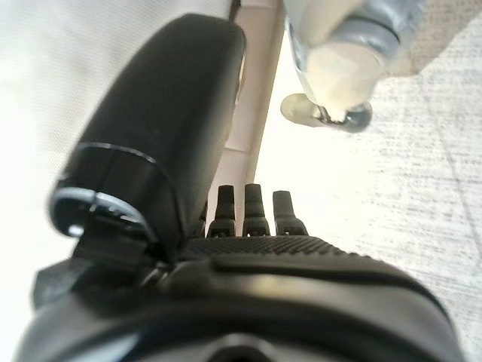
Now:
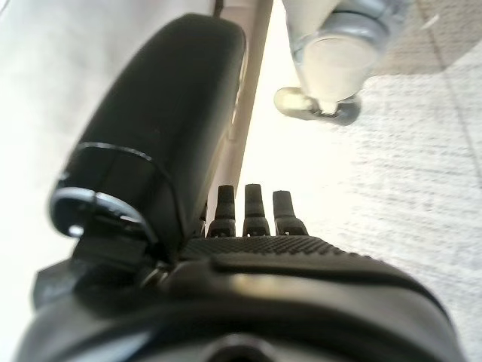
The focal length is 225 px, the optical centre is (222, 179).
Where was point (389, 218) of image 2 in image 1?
[408, 229]
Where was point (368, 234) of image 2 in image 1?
[386, 246]
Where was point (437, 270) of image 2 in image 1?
[459, 282]
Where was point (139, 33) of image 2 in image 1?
[147, 34]
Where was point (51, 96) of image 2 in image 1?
[46, 105]
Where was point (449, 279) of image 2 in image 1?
[470, 290]
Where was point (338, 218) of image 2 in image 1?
[354, 229]
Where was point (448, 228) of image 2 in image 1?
[469, 239]
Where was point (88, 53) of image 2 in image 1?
[89, 55]
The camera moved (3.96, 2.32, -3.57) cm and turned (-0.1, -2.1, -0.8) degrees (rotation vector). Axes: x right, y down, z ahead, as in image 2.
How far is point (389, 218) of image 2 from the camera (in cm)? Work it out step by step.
In image 1: (408, 229)
Lens distortion: small
Without the rotation = (408, 229) rotated by (0.1, 2.1, 0.8) degrees = (421, 233)
Shift in x = 421 − 389 = 32 px
Pixels from centre = 421 − 222 = 199 px
Depth = (focal length × move right − pixels from centre × move ahead) / shift = (225 × 3.96 − 199 × (-3.57)) / 32 = (891 − (-710.43)) / 32 = 1601.43 / 32 = 50.0 cm
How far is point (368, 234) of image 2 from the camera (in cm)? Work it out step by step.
In image 1: (386, 246)
Lens distortion: small
Without the rotation = (386, 246) rotated by (0.1, 2.1, 0.8) degrees = (398, 250)
Shift in x = 398 − 368 = 30 px
Pixels from centre = 398 − 222 = 176 px
Depth = (focal length × move right − pixels from centre × move ahead) / shift = (225 × 3.96 − 176 × (-3.57)) / 30 = (891 − (-628.32)) / 30 = 1519.32 / 30 = 50.6 cm
